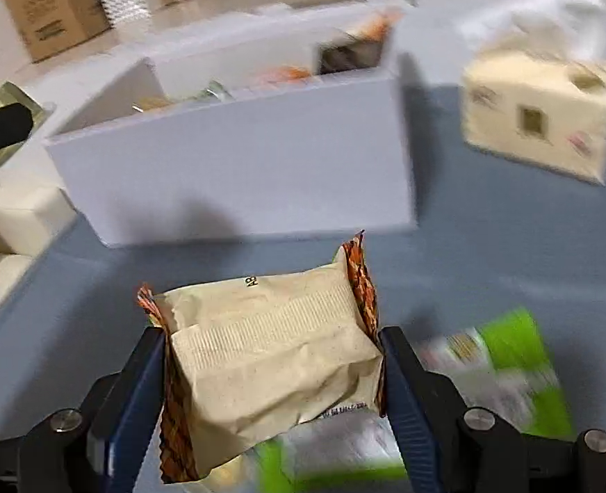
(1) Estimate depth: the surface at (538, 93).
Solution: 0.279 metres.
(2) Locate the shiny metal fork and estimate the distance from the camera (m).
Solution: I don't see any shiny metal fork in this image.
(3) Find the tablecloth. Give the pixel, then the depth in m.
Solution: (520, 246), 0.267 metres
(4) Which is farther from the spot the photo was taken from, the beige snack packet near (276, 365) or the surface at (538, 252)?
Solution: The surface at (538, 252).
